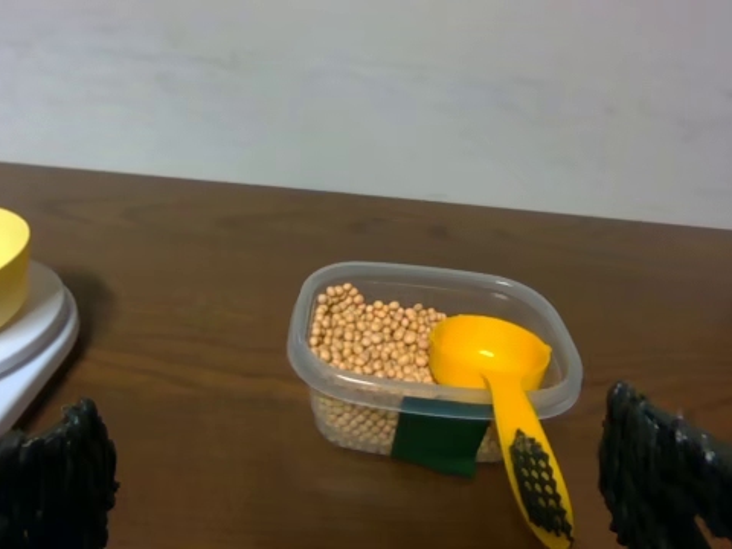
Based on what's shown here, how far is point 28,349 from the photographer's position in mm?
287

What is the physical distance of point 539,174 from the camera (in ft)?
2.052

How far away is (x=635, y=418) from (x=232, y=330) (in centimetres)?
32.7

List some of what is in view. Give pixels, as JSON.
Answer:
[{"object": "clear tub", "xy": [321, 383]}]

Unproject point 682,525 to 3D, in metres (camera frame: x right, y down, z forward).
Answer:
(0.052, 0.041, 0.083)

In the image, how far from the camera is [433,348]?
286 millimetres

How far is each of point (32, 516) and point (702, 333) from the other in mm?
522

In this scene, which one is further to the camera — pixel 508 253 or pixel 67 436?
pixel 508 253

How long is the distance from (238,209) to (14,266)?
292mm

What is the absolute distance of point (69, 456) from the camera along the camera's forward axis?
0.079 m

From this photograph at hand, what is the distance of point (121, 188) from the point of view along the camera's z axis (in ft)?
1.873

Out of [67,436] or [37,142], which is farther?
[37,142]

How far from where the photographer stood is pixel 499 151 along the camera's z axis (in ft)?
1.994

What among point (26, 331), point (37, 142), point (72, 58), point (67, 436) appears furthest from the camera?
point (37, 142)

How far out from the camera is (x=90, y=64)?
1.748ft

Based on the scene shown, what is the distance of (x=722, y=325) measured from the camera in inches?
18.50

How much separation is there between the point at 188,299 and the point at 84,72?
32.9cm

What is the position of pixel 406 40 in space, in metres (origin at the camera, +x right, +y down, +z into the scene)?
(0.044, -0.255, 0.538)
